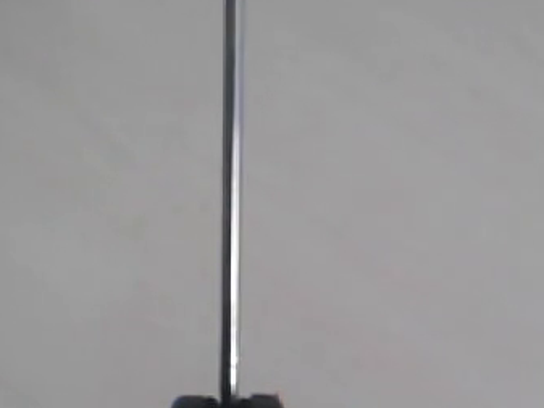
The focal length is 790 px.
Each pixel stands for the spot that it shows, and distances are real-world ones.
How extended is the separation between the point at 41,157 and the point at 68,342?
8.0cm

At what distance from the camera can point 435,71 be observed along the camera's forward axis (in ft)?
1.17

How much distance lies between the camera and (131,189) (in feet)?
1.11

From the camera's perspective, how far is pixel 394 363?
345 millimetres

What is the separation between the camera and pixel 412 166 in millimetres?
351

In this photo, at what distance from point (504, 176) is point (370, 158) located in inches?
2.32

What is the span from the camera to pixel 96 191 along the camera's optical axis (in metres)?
0.34

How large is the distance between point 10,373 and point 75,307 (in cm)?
3.9

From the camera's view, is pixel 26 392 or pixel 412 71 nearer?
pixel 26 392

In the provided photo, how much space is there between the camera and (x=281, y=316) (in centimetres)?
34.2

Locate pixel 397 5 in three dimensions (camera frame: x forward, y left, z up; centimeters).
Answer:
(35.5, -5.4, 8.6)

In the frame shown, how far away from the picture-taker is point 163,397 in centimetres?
33.5

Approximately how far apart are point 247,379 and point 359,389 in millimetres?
48

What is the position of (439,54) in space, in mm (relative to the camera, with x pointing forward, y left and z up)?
(356, -73, 65)

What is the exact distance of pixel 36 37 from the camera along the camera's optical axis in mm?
340

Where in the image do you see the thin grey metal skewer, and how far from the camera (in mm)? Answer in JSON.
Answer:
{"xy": [226, 170], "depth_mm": 341}
